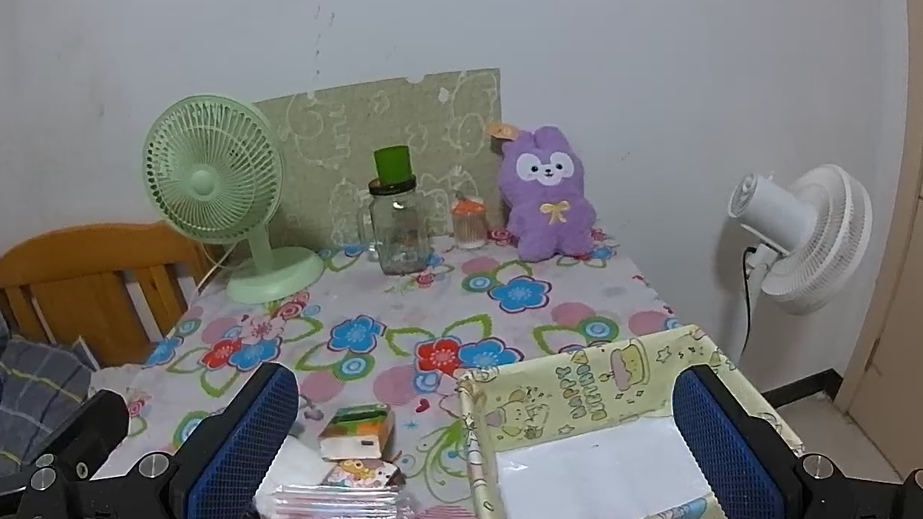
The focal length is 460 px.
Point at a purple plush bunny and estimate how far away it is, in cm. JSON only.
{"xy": [551, 216], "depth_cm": 66.8}
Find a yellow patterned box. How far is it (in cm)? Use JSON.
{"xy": [600, 387], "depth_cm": 33.2}
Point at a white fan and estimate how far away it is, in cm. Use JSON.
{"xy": [810, 227], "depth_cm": 65.1}
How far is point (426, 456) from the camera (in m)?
0.36
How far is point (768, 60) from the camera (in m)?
0.73
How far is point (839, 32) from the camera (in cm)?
70.1
